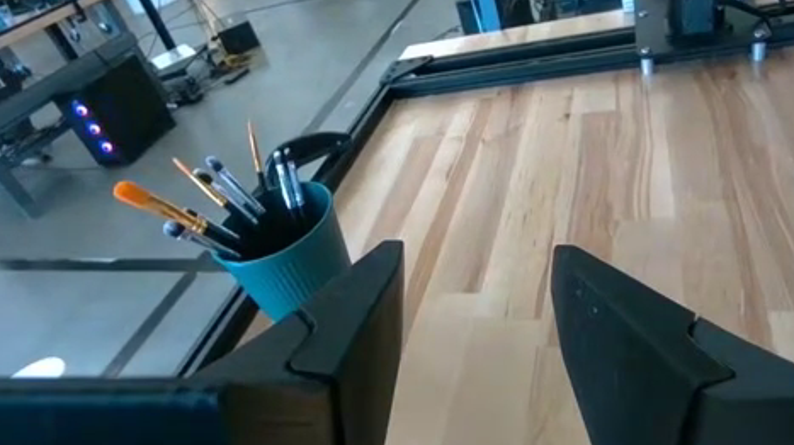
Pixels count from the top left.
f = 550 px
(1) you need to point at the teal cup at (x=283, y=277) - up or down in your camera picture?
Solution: down
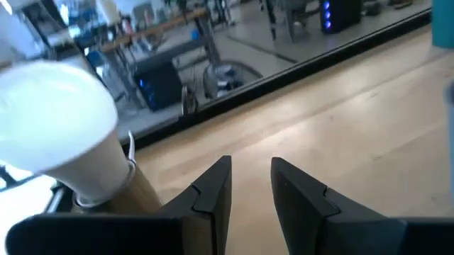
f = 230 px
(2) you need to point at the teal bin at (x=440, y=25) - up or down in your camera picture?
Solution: up
